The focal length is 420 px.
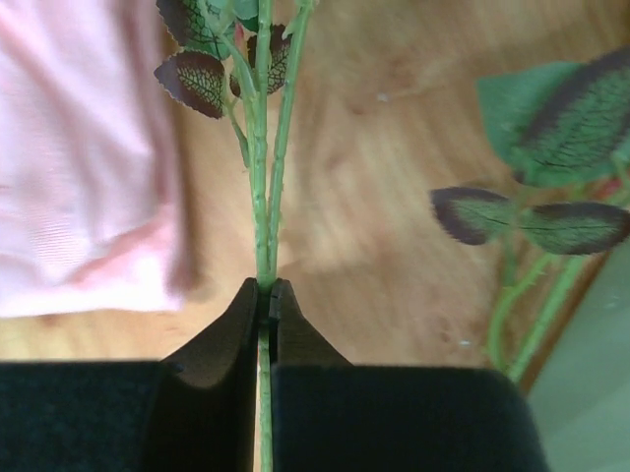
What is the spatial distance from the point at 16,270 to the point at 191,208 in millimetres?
76

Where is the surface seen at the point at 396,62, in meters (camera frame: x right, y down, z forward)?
(0.027, -0.059, 0.144)

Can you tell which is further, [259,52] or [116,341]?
[116,341]

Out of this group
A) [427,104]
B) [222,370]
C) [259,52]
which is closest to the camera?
[222,370]

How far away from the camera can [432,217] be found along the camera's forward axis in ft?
0.494

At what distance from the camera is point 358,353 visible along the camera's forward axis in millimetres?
163

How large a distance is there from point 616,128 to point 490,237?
0.041 metres

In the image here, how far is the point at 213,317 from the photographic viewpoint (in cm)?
16.9

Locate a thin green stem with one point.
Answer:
[260,199]

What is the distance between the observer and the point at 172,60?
0.357 feet

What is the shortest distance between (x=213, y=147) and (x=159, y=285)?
0.181 ft

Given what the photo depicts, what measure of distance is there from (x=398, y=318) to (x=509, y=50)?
0.319 ft

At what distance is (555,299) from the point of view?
149mm

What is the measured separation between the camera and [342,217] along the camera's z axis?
15.5 centimetres

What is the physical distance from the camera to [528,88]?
11.0 centimetres

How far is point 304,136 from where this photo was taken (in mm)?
152

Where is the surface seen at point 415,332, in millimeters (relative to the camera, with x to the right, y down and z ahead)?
(37, 36, 158)

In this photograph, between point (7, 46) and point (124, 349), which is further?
point (124, 349)
